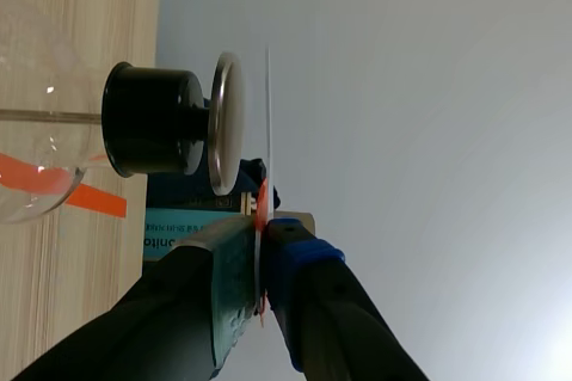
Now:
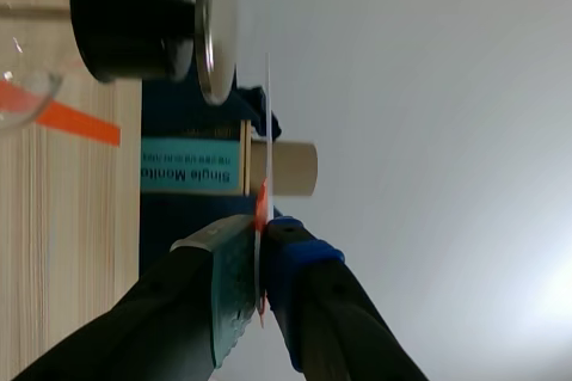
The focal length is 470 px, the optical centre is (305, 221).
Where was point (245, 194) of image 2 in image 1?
hidden
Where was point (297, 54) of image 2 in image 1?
[296, 128]
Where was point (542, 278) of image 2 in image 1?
[543, 346]
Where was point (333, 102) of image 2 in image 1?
[330, 172]
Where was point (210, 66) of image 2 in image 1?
[220, 163]
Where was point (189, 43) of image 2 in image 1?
[200, 142]
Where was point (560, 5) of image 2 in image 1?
[541, 84]
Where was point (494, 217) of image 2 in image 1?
[491, 284]
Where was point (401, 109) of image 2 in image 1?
[396, 179]
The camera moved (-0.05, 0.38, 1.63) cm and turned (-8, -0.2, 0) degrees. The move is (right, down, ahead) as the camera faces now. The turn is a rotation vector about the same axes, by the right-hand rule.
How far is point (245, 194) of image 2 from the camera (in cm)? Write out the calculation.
Same point in image 1: hidden, so can't triangulate
Depth ≈ 60.5 cm
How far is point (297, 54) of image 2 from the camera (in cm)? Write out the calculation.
Same point in image 1: (296, 128)
Lens distortion: small
Corrected for the turn = (296, 128) rotated by (8, 0.2, 0) degrees = (297, 57)
Shift in y = 57 - 54 = 3 px, too small to triangulate
Depth ≈ 98.9 cm
